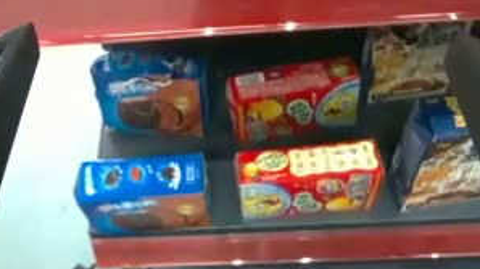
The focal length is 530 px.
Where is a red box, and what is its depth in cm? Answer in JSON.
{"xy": [298, 181], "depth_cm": 52.4}
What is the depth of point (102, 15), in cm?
27.6
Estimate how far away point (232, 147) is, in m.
0.636
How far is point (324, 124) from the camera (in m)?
0.621
